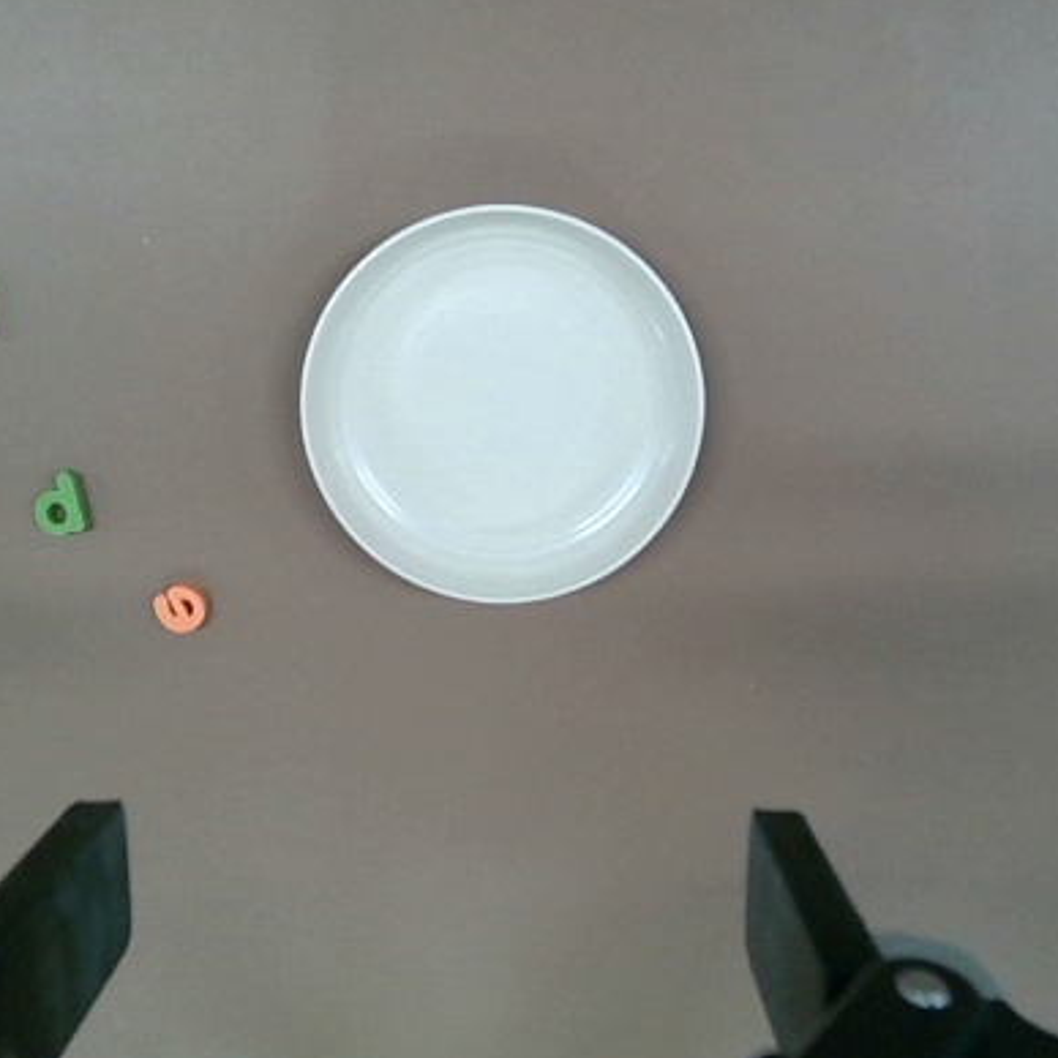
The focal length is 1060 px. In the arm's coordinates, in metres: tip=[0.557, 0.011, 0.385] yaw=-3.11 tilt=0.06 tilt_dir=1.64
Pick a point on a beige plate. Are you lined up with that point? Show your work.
Beige plate: pixel (503, 407)
Spot straight below the gripper: (486, 434)
Offset right in the picture ~ 0.008 m
Offset up in the picture ~ 0.014 m
Picture right, in the arm's axes = (cos(yaw), sin(yaw)) = (cos(-3.11), sin(-3.11)) = (-1.000, -0.032)
Picture up, in the arm's axes = (-sin(yaw), cos(yaw)) = (0.032, -1.000)
Move = offset right * picture right + offset up * picture up = 0.008 * (-1.000, -0.032) + 0.014 * (0.032, -1.000) = (-0.008, -0.014) m
Goal = tip + move = (0.557, 0.011) + (-0.008, -0.014) = (0.549, -0.003) m
Length of the move = sqrt((-0.008)**2 + (-0.014)**2) = 0.016 m
Lined up (within 0.02 m)? 0.016 < 0.02, so yes
